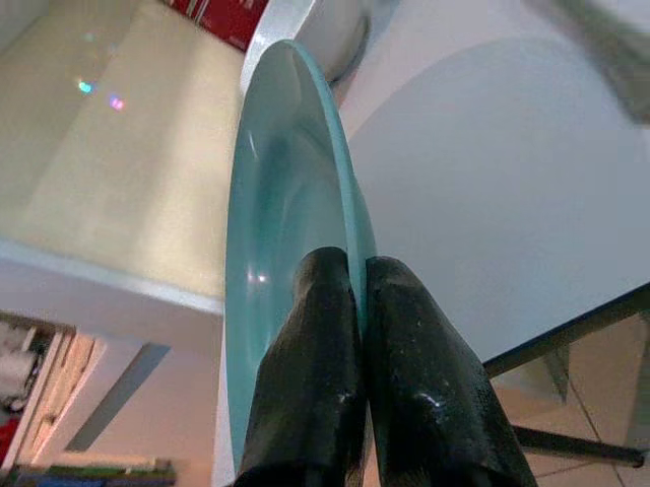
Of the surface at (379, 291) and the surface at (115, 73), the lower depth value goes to the surface at (379, 291).
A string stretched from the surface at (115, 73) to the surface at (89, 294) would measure 34.2 centimeters.
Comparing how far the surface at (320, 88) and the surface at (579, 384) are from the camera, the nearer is the surface at (320, 88).
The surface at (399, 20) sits 28.1 centimeters from the camera.
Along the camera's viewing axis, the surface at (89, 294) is 35.9 centimeters out.
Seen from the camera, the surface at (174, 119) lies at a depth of 56.3 centimeters.
